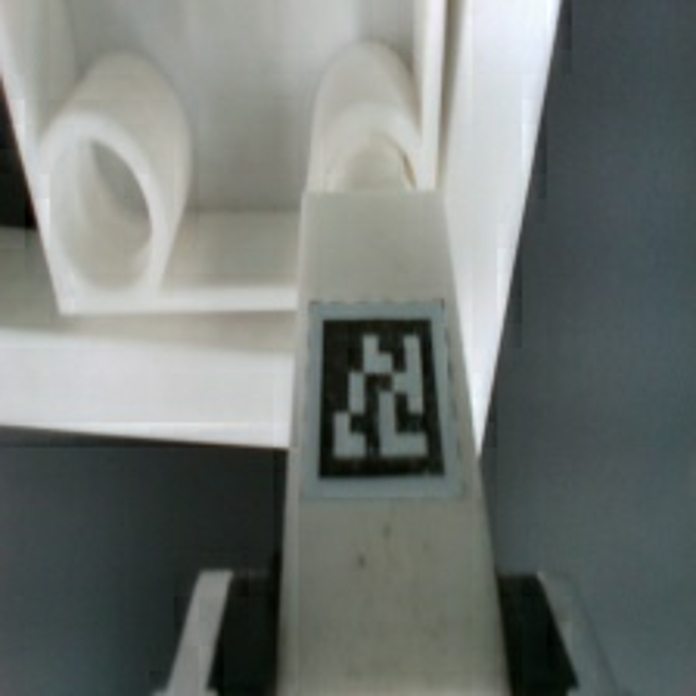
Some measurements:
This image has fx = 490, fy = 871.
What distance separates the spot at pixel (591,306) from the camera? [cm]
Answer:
17.3 centimetres.
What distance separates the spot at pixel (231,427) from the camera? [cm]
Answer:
14.9 centimetres.
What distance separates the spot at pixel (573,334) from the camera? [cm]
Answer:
17.7 centimetres.
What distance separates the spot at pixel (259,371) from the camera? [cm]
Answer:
14.3 centimetres.
